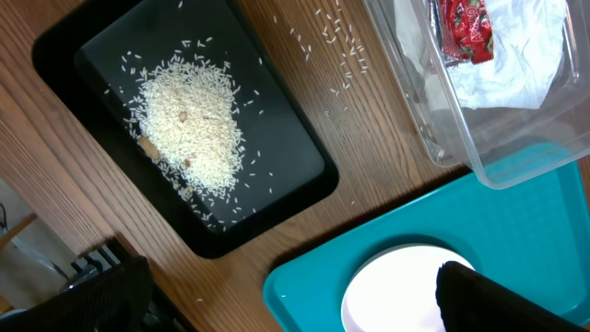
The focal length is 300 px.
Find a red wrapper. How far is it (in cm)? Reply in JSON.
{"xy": [467, 41], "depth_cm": 27.6}
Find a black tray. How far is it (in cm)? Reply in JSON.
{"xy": [112, 27], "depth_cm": 29.4}
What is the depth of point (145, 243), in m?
0.372
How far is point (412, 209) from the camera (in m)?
0.370
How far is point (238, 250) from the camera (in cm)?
38.2
